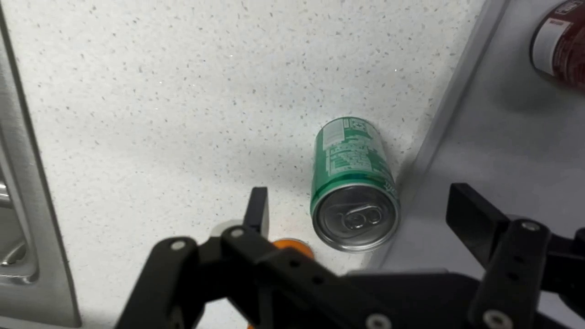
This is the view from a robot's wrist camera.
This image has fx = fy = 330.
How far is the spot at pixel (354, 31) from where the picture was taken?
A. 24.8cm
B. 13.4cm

A

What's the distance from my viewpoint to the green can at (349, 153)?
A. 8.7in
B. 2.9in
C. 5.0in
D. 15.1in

A

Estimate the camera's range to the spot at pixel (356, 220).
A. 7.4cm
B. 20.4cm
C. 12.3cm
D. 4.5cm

B

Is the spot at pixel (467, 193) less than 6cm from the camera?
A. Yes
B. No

B

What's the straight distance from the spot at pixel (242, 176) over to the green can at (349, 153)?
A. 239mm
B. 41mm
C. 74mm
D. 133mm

D

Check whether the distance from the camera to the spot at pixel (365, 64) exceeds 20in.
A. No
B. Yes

A

